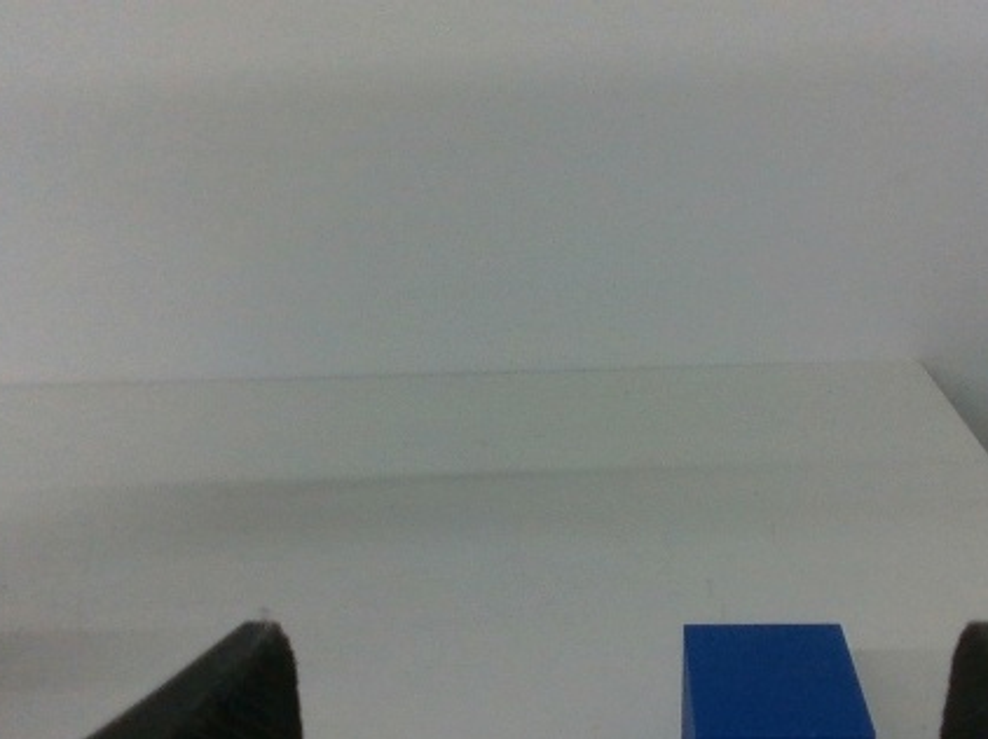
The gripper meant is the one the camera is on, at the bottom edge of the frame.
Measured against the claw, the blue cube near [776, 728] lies right.
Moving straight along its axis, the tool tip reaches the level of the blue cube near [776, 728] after 14.9 centimetres.
